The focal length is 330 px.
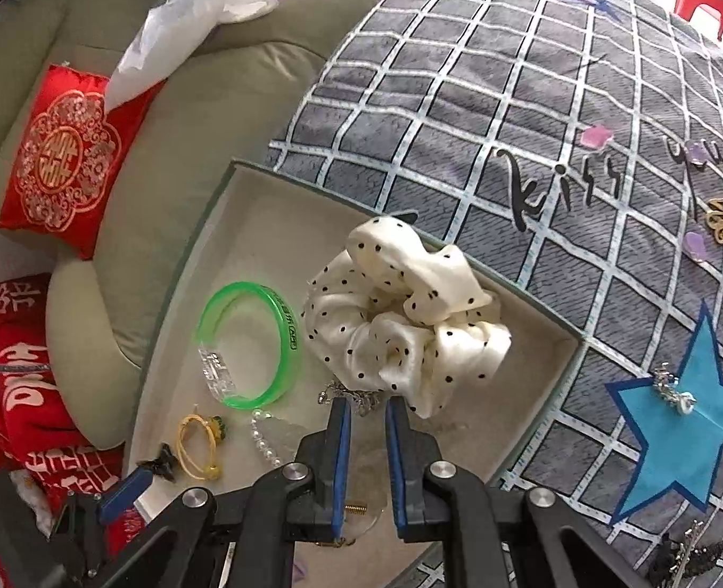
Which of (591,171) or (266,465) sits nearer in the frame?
(591,171)

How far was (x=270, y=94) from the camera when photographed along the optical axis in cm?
36.7

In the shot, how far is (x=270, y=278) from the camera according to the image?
19.2 centimetres

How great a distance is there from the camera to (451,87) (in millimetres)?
173

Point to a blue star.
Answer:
(683, 421)

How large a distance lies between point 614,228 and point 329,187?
165 millimetres

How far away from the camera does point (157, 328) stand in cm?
19.5

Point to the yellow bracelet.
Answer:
(198, 442)

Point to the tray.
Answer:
(550, 405)

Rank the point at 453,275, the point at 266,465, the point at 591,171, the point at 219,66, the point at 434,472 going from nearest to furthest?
the point at 434,472, the point at 453,275, the point at 591,171, the point at 266,465, the point at 219,66

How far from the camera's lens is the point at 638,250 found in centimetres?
12.7

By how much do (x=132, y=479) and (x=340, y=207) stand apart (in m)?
0.23

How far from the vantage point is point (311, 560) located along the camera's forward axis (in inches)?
6.44

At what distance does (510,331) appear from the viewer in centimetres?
13.0

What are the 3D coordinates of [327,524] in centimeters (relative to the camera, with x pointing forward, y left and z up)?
(6.0, 0.8, -5.1)

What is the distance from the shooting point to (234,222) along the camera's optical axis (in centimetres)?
19.7

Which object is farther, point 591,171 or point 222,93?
point 222,93

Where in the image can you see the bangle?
[252, 346]

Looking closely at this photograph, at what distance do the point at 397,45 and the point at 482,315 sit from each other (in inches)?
8.11

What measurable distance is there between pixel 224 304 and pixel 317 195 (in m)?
0.09

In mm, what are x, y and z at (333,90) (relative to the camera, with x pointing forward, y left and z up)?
(199, 20, 144)

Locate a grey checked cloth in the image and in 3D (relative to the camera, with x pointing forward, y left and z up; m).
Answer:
(481, 122), at (0.165, -0.069, 0.102)

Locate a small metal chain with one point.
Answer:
(347,394)
